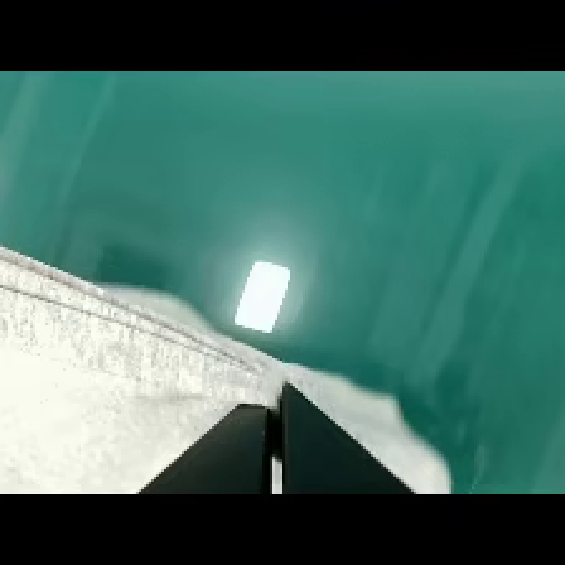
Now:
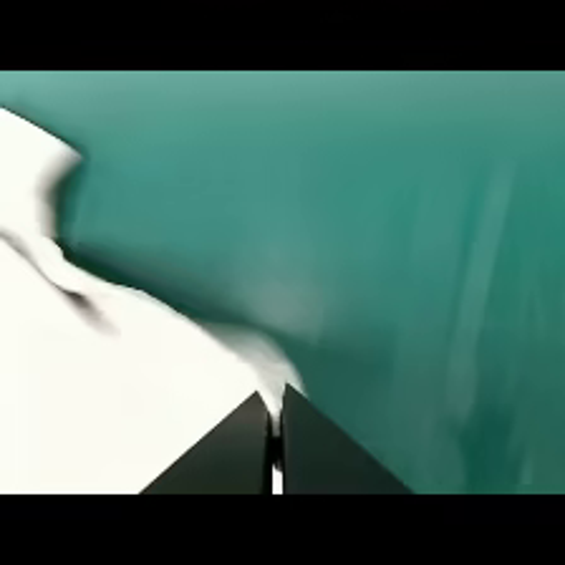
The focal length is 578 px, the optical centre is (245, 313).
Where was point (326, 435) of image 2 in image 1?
on the gripper
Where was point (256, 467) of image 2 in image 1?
on the gripper
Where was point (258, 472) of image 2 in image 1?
on the gripper
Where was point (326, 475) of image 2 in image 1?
on the gripper
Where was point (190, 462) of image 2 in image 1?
on the gripper
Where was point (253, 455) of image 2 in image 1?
on the gripper
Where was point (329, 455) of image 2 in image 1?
on the gripper
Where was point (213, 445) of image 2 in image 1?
on the gripper
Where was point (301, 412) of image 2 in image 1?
on the gripper
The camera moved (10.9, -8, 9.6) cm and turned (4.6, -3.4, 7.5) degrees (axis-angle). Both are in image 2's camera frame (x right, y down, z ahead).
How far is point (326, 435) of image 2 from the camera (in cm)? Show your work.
Match in image 1: it moves with the camera, so can't triangulate
Depth ~ 13.1 cm
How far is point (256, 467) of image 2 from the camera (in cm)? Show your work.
Match in image 1: it moves with the camera, so can't triangulate
Depth ~ 12.0 cm
